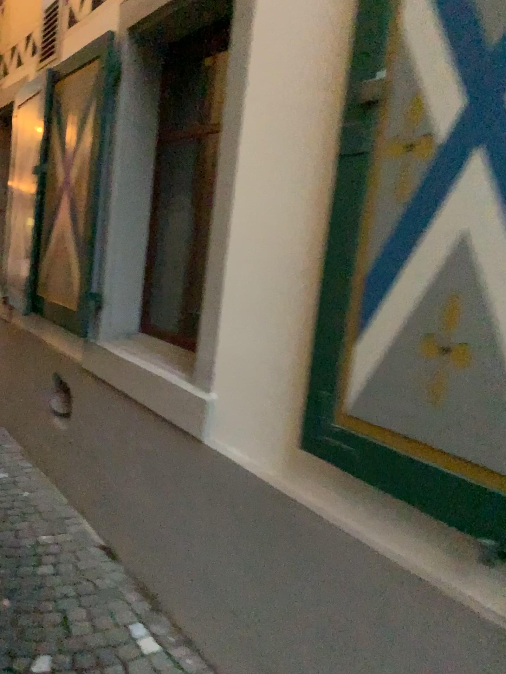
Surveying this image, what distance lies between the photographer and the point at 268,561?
169 cm

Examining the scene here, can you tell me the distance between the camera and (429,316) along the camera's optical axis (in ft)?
3.89

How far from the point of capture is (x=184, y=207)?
2.97 metres

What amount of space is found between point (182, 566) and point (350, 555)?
0.91m

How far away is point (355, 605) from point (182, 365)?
4.23 feet

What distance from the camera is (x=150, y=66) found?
273cm

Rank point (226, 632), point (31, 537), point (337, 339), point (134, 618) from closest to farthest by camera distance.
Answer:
point (337, 339) → point (226, 632) → point (134, 618) → point (31, 537)

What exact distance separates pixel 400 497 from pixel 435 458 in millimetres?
143

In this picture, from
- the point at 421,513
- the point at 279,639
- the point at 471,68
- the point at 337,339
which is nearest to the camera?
the point at 471,68

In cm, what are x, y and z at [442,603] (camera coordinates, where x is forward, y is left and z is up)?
(121, -41, -59)

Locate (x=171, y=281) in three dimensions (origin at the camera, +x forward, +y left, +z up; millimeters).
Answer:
(2977, 429, 255)

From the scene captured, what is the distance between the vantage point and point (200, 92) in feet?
9.71

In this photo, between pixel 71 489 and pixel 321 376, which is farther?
pixel 71 489

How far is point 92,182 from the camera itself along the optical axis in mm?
2951

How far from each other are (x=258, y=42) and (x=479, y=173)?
106 cm

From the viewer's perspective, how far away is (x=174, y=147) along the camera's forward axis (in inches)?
113

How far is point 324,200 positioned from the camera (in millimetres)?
1575

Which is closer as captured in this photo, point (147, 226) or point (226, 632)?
point (226, 632)

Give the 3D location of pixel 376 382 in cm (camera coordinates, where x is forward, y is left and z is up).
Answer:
(130, -29, -12)

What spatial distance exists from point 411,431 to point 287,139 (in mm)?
978

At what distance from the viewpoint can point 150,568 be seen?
2314 millimetres

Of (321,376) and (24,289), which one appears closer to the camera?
(321,376)

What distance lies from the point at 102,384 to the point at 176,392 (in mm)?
837
